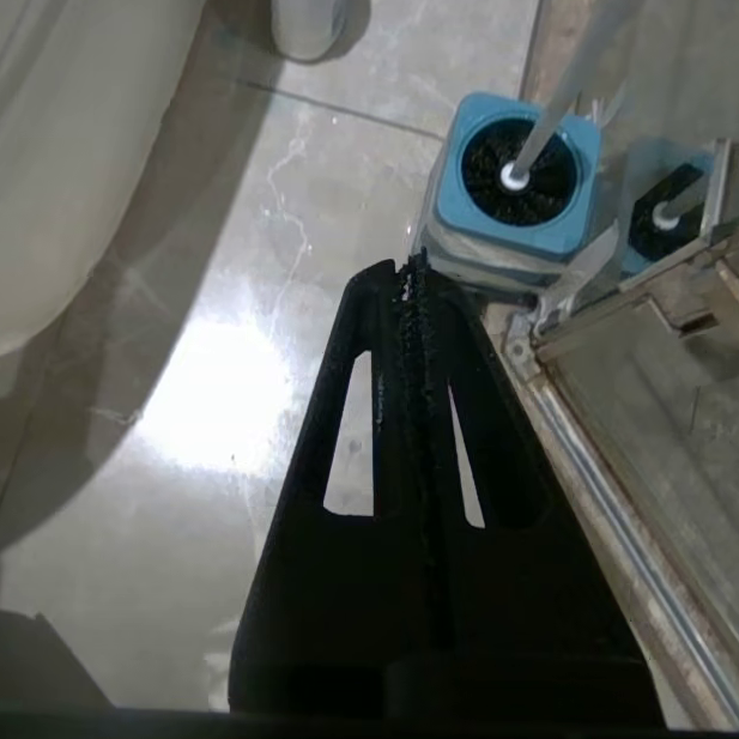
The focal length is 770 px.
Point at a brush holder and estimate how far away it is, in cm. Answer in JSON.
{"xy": [501, 236], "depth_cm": 50.4}
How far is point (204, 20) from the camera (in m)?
0.73
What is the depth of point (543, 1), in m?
0.70
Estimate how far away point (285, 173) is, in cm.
69.6
